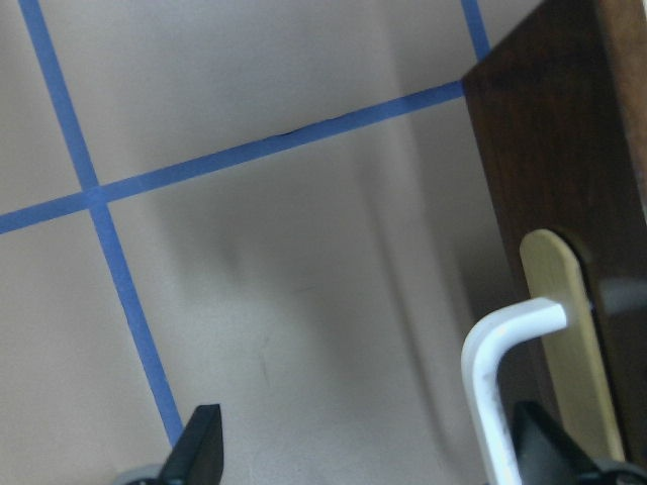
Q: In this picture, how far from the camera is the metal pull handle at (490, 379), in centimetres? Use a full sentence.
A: The z-distance from the camera to the metal pull handle at (490, 379) is 15.9cm.
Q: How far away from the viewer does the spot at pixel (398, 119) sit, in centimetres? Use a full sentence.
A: The camera sees the spot at pixel (398, 119) at a depth of 27.9cm.
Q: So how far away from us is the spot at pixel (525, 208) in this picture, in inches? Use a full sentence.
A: The spot at pixel (525, 208) sits 7.5in from the camera.
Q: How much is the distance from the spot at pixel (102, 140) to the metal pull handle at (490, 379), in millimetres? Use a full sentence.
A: The straight-line distance between the spot at pixel (102, 140) and the metal pull handle at (490, 379) is 230mm.
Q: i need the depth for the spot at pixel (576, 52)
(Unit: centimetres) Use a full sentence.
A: In camera coordinates, the spot at pixel (576, 52) has a depth of 13.6cm.
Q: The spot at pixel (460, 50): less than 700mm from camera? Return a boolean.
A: true
